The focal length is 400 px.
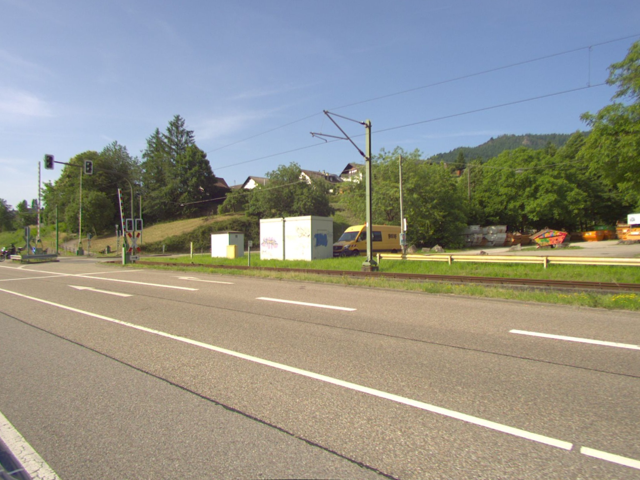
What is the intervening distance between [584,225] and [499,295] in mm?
70546

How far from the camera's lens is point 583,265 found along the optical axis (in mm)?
17060

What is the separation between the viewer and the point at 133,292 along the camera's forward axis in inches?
492

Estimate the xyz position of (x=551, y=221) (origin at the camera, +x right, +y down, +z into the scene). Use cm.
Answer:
(3593, -275, 6426)

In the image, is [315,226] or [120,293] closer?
[120,293]

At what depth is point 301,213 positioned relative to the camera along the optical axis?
6816 centimetres

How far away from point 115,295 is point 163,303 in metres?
2.88

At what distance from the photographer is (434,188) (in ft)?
150

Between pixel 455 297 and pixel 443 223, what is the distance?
45.1m

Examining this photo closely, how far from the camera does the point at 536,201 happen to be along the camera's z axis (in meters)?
58.0

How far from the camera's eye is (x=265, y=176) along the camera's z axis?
2819 inches

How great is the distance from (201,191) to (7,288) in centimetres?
6420

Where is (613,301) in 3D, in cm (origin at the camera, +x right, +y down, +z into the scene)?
(597, 122, 849)

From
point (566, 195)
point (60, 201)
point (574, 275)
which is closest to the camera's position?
point (574, 275)

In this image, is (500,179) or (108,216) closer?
(500,179)

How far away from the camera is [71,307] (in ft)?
31.3

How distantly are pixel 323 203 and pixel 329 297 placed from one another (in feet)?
203

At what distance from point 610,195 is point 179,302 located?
235 ft

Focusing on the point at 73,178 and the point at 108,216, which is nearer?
the point at 108,216

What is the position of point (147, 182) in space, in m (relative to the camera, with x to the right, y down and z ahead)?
(-33.79, -10.86, 76.20)

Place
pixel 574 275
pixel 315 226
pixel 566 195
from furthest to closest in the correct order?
pixel 566 195 → pixel 315 226 → pixel 574 275

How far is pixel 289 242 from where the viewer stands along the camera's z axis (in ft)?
91.5

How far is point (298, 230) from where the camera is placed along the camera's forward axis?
27.3 meters
